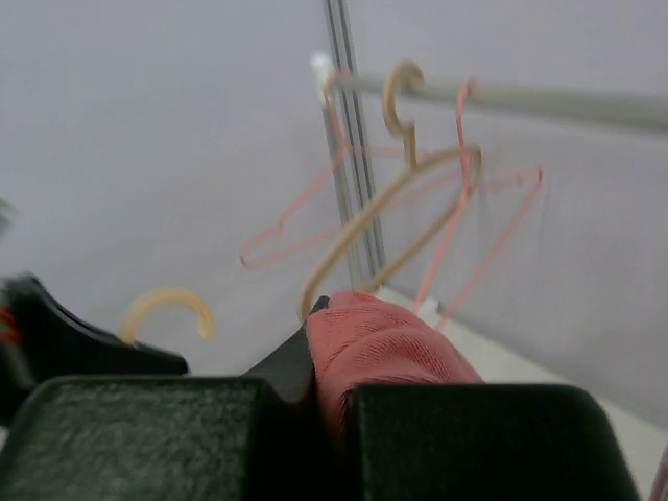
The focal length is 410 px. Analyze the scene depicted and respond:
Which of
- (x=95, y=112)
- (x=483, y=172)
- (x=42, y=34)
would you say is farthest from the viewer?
(x=483, y=172)

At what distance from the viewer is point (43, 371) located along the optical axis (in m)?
0.233

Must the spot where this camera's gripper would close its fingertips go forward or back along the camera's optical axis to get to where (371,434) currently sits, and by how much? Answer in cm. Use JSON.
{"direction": "back", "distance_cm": 11.7}

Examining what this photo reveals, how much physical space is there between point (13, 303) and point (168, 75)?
48.0 cm

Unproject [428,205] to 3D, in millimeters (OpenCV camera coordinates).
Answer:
(178, -95, 810)

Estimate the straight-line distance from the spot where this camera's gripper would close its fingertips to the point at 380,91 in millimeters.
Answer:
396

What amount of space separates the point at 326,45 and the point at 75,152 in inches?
18.26

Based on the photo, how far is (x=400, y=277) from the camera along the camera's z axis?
99.6 centimetres

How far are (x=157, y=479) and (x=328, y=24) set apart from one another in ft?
2.744

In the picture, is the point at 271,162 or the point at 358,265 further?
the point at 358,265

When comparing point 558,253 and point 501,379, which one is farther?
point 501,379

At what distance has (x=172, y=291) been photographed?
2.309 ft

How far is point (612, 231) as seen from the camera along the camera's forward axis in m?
0.561

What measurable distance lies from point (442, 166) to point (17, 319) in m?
0.662

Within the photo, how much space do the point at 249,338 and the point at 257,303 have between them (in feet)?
0.262

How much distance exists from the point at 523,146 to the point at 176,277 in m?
0.597

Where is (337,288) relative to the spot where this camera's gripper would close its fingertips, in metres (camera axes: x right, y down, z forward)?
(-0.001, 0.067, 0.820)

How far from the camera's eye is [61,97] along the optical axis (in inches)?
20.74

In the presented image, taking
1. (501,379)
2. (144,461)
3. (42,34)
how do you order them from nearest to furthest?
(144,461), (42,34), (501,379)

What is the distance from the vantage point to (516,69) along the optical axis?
1.838ft

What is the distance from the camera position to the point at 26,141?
51.8 centimetres

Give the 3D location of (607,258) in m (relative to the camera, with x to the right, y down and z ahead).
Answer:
(0.388, 0.008, 0.583)

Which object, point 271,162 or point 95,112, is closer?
point 95,112

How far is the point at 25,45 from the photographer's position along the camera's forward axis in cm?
48.9

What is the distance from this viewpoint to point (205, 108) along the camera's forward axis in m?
0.647

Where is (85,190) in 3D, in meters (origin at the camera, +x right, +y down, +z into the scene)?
(-0.360, -0.089, 0.574)

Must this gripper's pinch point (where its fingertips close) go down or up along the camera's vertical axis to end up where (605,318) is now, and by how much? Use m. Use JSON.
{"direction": "down", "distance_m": 0.086}
